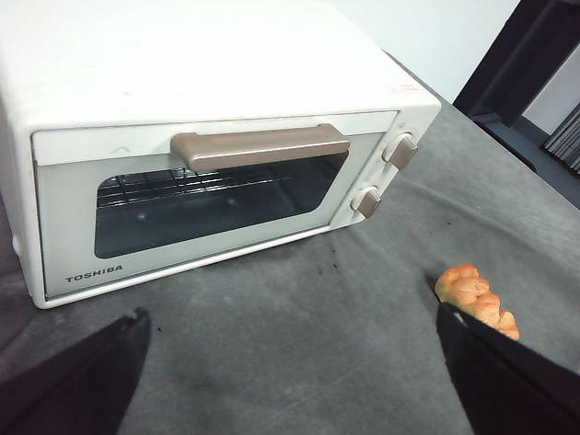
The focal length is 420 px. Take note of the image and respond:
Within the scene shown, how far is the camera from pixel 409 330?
18.26 inches

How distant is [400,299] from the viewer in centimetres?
49.2

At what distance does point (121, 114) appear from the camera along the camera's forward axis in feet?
0.76

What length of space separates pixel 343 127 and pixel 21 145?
22.5cm

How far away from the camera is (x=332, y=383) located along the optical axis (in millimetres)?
389

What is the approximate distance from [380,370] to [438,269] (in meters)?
0.20

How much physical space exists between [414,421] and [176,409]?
21.8 centimetres

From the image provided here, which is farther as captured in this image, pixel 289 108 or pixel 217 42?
pixel 217 42

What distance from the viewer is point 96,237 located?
30.0 centimetres

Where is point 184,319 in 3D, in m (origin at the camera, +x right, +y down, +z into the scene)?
(-0.096, 0.093, 0.383)

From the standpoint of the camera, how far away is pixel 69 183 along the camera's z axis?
0.25 m

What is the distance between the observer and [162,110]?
0.806ft

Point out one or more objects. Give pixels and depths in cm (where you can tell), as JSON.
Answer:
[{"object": "handle", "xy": [259, 147], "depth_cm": 27.3}, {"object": "bread", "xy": [475, 299], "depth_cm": 47.3}, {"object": "worktop", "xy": [297, 345], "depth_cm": 40.3}, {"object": "wire rack", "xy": [178, 186]}]

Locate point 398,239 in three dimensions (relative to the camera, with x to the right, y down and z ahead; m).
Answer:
(0.147, 0.030, 0.568)

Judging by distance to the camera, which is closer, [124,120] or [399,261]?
[124,120]

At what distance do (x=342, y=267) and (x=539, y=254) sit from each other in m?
0.38

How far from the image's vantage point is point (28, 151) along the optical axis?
0.720 feet

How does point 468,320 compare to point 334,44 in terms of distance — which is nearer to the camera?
point 468,320
